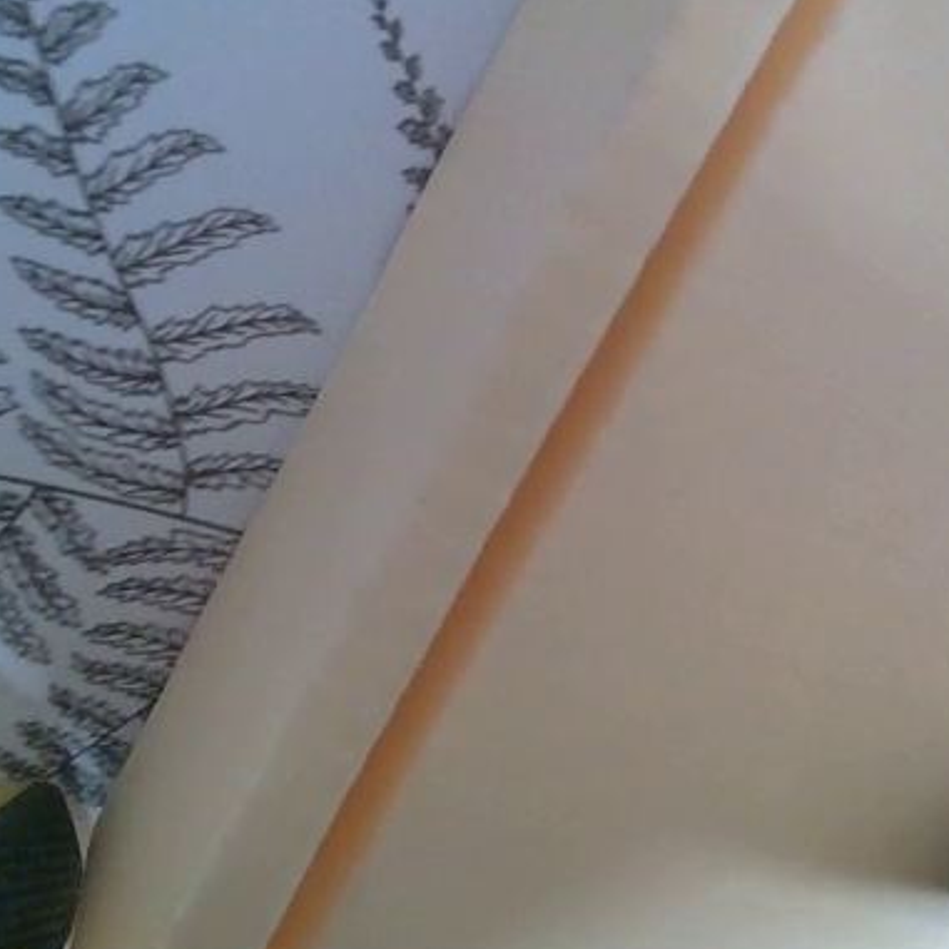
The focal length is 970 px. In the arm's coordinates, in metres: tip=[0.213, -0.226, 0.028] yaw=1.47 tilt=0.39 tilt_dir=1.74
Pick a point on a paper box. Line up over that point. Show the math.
Paper box: at (805, 519)
Spot straight below the gripper: (532, 824)
Offset right in the image ≈ 0.020 m
Offset up in the image ≈ 0.033 m
Image right, in the arm's axes = (cos(yaw), sin(yaw)) = (cos(1.47), sin(1.47)) = (0.101, 0.995)
Image up, in the arm's axes = (-sin(yaw), cos(yaw)) = (-0.995, 0.101)
Move = offset right × image right + offset up × image up = 0.020 × (0.101, 0.995) + 0.033 × (-0.995, 0.101) = (-0.031, 0.023) m
Target = tip + move = (0.213, -0.226) + (-0.031, 0.023) = (0.182, -0.203) m
Distance to move = √((-0.031)² + 0.023²) = 0.039 m
Lined up to begin with (within 0.02 m)? 0.039 ≥ 0.02, so no
